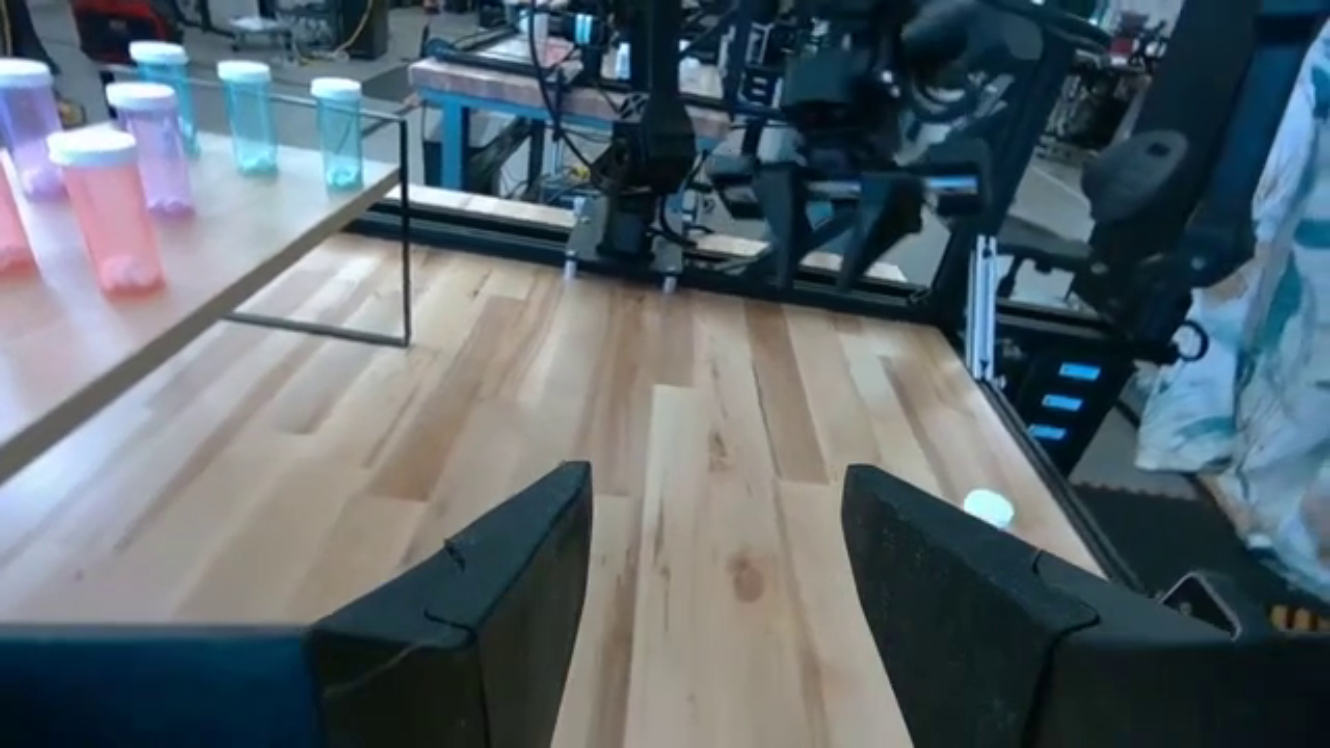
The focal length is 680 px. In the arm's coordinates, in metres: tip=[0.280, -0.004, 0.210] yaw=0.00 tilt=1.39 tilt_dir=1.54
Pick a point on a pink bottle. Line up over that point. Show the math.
Pink bottle: pixel (94, 152)
Spot straight below the gripper: below the picture
Error right in the picture: about -0.230 m
Error up in the picture: about 0.178 m
Picture right, in the arm's axes = (cos(yaw), sin(yaw)) = (cos(0.00), sin(0.00)) = (1.000, 0.000)
Picture up, in the arm's axes = (-sin(yaw), cos(yaw)) = (0.000, 1.000)
Move = error right * picture right + error up * picture up = -0.230 * (1.000, 0.000) + 0.178 * (0.000, 1.000) = (-0.230, 0.178) m
Target = tip + move = (0.280, -0.004) + (-0.230, 0.178) = (0.050, 0.174) m
Length of the move = sqrt((-0.230)^2 + 0.178^2) = 0.291 m
Lined up to begin with (within 0.02 m)? 0.291 >= 0.02, so no
